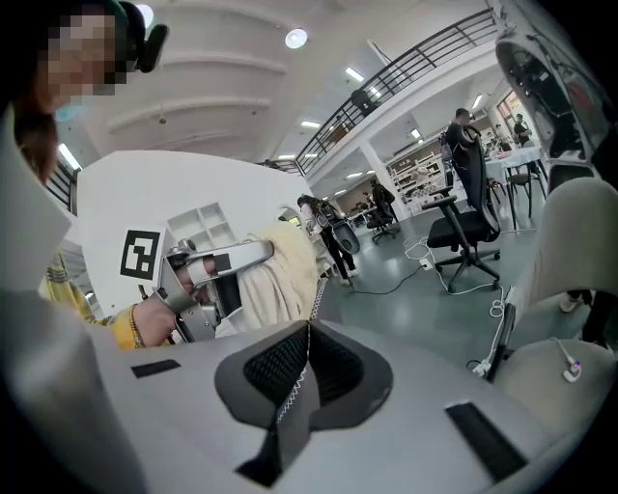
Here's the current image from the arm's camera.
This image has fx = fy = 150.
Estimate depth: point (x=276, y=174). Close to 2.59 metres.
distance camera the garment at (x=280, y=274) Maybe 0.17 metres.
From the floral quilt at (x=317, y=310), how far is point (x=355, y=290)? This image doesn't seem to have a floral quilt in it.
